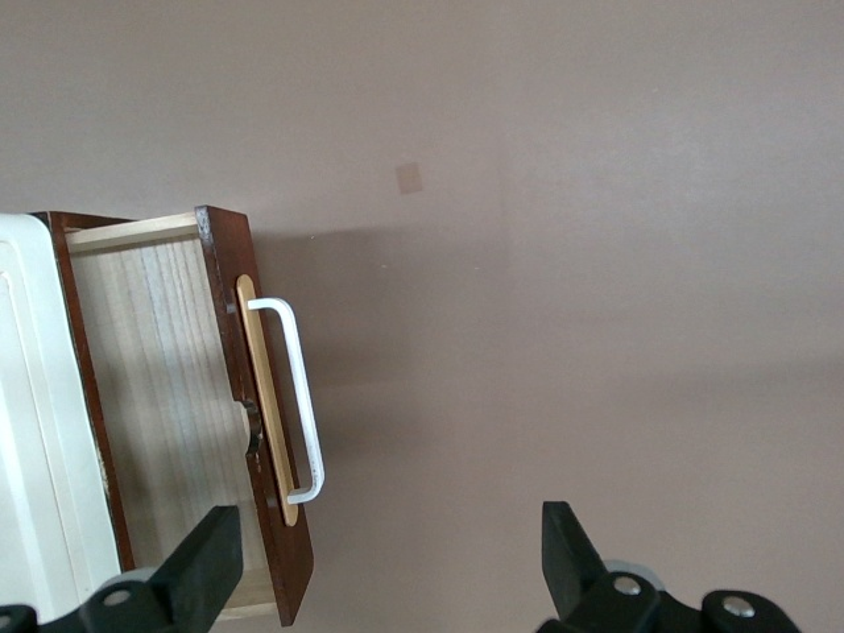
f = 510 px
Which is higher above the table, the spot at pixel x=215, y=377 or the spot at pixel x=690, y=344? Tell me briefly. The spot at pixel x=215, y=377 is higher.
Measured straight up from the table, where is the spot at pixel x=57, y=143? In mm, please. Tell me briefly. It's 0 mm up.
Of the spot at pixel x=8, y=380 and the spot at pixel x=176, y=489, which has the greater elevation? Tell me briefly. It's the spot at pixel x=8, y=380.
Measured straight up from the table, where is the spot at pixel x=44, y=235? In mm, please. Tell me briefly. Its height is 204 mm.
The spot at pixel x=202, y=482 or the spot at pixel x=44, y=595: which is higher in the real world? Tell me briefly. It's the spot at pixel x=44, y=595.
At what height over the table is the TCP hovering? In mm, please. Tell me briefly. I'd estimate 380 mm.
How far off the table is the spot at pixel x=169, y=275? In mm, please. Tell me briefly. Its height is 146 mm.
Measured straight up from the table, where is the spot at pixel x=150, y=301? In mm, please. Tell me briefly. Its height is 151 mm.
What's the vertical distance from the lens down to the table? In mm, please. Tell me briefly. The camera is at 533 mm.
